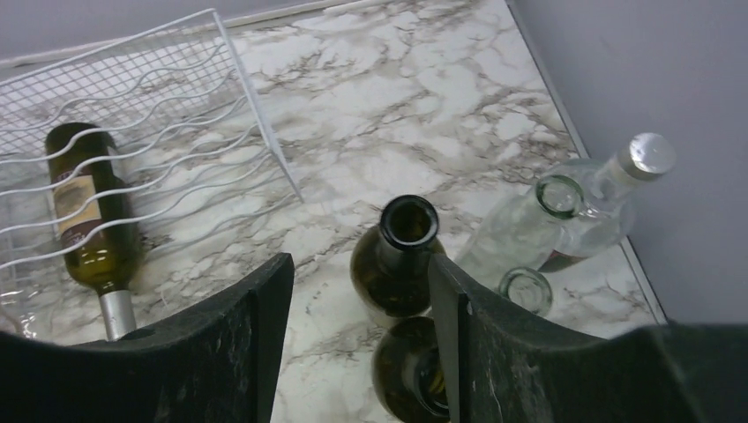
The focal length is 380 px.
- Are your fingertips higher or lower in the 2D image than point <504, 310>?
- Higher
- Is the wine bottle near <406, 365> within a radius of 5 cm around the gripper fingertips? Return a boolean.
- False
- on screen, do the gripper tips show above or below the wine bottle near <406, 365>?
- Above
